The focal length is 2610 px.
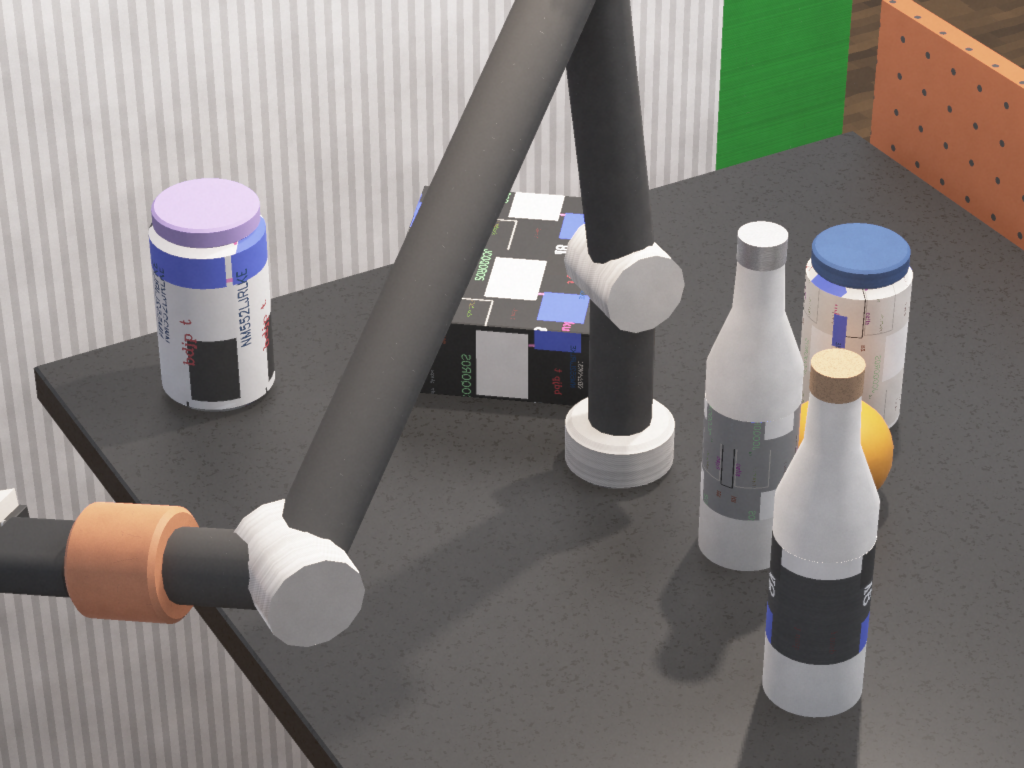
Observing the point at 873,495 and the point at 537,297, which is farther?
the point at 537,297

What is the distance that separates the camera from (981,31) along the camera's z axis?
4.236 metres

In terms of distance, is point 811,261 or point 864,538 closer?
point 864,538

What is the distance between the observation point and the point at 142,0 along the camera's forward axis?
79.18 inches

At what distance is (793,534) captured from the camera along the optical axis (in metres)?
1.484

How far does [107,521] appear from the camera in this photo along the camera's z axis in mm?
1431

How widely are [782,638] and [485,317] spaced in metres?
0.381

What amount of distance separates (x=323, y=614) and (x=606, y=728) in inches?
8.87

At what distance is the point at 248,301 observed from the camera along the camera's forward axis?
5.822 ft

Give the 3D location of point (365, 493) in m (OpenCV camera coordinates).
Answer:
(-0.080, 0.060, 1.421)

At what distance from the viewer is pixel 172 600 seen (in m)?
1.430

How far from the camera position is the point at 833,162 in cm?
211.6

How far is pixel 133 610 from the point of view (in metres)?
1.426

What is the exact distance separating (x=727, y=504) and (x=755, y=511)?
0.018 meters

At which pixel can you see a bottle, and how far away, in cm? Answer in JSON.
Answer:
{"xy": [823, 551], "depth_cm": 148.1}

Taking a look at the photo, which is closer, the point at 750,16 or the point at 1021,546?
the point at 1021,546

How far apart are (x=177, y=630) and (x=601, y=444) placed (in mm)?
738

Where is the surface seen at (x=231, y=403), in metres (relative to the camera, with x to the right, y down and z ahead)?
(-0.194, 0.014, 1.809)
